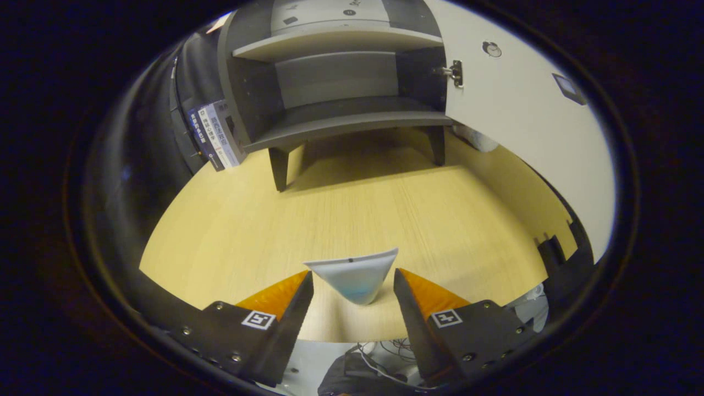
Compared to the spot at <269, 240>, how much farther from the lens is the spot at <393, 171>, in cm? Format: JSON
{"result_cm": 10.3}

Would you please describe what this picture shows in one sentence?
A fisheye view shows a two-jawed gripper around a pale, pointed object on a light wooden table, with a dark grey cabinet standing on legs behind it.

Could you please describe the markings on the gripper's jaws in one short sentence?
Each jaw carries a square black-and-white marker.

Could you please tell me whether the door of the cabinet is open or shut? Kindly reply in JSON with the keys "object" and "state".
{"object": "cabinet door", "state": "open"}

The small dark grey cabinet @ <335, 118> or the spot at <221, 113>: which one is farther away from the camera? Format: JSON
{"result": "spot at <221, 113>"}

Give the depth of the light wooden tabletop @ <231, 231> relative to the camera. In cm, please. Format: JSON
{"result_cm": 27.1}

